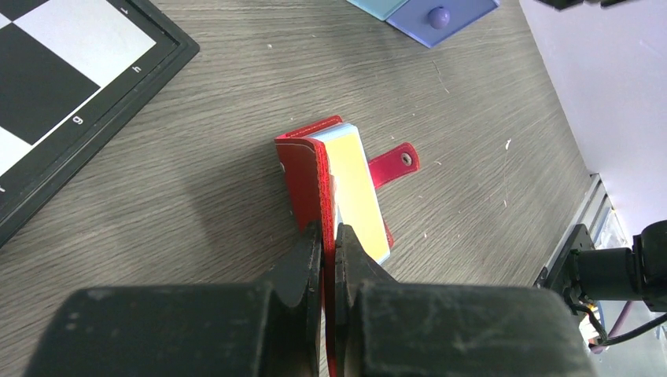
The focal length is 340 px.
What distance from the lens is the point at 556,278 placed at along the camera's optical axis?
1.324 ft

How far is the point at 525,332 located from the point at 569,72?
73.4 cm

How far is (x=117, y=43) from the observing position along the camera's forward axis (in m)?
0.15

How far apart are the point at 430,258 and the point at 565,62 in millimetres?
543

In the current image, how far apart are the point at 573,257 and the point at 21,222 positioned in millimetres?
532

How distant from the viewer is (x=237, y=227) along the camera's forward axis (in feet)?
0.61

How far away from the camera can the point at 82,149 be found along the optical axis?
0.437 feet

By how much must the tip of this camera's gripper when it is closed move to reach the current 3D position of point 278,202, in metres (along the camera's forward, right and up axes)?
(0.055, -0.030, 0.011)

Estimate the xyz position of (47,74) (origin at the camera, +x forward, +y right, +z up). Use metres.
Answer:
(0.132, -0.112, 0.045)

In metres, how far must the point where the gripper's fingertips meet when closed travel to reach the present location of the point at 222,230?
0.06

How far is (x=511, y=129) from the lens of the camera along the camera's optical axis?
44.8 cm

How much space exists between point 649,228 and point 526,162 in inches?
5.77

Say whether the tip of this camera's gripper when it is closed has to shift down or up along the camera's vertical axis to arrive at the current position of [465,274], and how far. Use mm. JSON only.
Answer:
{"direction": "down", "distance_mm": 58}

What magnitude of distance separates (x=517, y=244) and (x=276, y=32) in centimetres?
33.2

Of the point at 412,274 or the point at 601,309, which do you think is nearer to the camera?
the point at 412,274

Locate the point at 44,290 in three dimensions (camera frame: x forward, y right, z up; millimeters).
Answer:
(131, -113, -39)

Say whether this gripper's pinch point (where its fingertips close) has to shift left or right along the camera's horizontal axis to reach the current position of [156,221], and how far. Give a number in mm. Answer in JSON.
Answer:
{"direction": "left", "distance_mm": 81}

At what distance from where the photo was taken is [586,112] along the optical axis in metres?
0.61

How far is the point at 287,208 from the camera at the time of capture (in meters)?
0.21

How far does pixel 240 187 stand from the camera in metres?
0.19

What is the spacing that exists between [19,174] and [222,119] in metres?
0.10

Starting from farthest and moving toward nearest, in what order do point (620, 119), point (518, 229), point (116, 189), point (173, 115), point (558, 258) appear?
point (620, 119)
point (558, 258)
point (518, 229)
point (173, 115)
point (116, 189)

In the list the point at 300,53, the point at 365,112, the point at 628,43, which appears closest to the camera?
the point at 300,53

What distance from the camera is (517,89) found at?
1.618 feet

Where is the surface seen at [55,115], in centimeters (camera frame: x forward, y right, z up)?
(13.0, -10.8, 2.9)

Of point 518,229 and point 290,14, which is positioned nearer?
point 290,14

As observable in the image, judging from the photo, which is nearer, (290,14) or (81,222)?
(81,222)
